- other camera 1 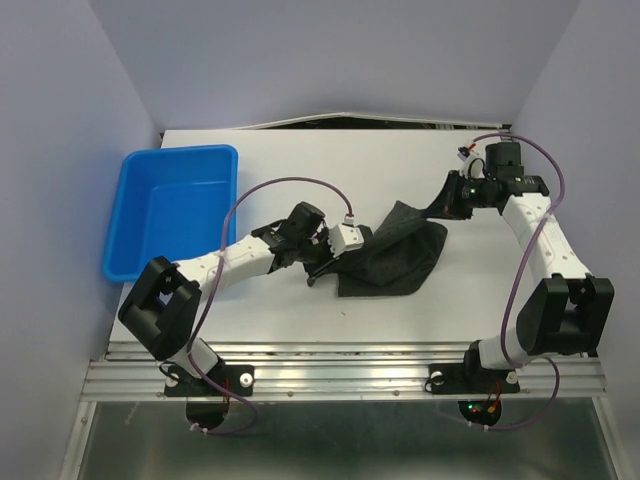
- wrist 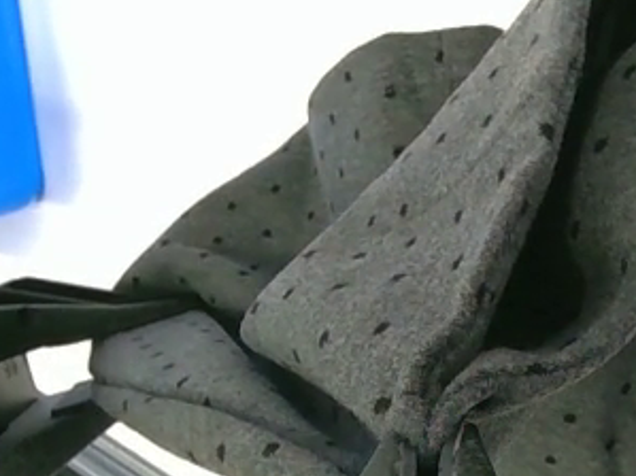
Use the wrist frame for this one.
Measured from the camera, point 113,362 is 34.3 cm away.
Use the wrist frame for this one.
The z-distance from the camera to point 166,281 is 37.6 cm.
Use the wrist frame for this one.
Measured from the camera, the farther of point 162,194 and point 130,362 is point 162,194.
